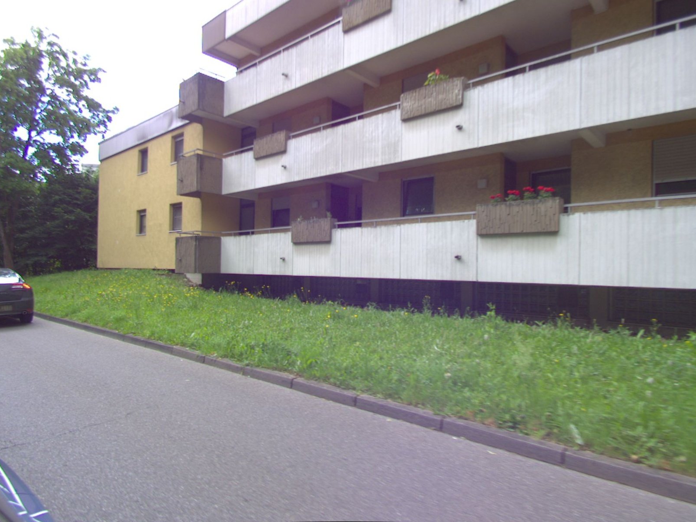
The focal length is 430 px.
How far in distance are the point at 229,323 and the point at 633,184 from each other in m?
8.32

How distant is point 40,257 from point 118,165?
338 inches

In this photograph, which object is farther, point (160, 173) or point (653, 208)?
point (160, 173)

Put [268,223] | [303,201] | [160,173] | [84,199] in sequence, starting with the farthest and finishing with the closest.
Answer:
[84,199], [160,173], [268,223], [303,201]

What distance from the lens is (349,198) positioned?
48.8ft

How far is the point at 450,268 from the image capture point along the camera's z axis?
929 cm

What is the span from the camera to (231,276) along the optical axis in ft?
56.3

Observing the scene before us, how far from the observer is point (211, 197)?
1644cm

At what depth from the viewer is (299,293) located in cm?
1499

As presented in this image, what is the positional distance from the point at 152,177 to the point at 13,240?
1244cm

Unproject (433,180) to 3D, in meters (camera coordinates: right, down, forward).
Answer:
(2.29, -2.09, 11.60)

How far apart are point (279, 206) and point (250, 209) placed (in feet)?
9.08

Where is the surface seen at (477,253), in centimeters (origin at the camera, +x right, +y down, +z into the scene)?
(265, -15, 888)

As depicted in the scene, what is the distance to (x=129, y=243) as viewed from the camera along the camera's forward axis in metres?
20.3

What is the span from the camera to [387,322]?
8.49 metres

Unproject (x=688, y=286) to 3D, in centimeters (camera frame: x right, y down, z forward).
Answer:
(521, 37, 664)

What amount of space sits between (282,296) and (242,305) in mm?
4138

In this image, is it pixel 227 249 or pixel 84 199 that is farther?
pixel 84 199

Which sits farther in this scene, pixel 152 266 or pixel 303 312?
pixel 152 266

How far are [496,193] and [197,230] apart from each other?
10.9 meters

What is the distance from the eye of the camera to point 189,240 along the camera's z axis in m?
14.8

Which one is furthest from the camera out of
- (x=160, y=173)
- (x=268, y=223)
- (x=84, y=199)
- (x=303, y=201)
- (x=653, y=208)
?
(x=84, y=199)

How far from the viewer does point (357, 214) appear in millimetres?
14748
